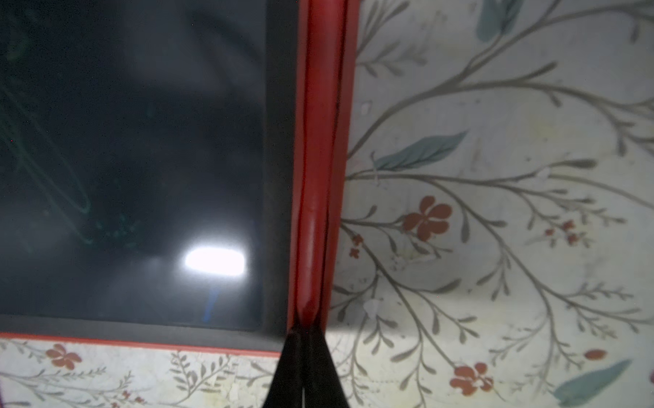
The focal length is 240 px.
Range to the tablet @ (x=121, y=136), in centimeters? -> 7 centimeters
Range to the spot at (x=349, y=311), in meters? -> 0.10 meters
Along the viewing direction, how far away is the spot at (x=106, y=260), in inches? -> 3 inches
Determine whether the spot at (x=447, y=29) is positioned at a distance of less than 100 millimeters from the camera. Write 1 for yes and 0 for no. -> 1
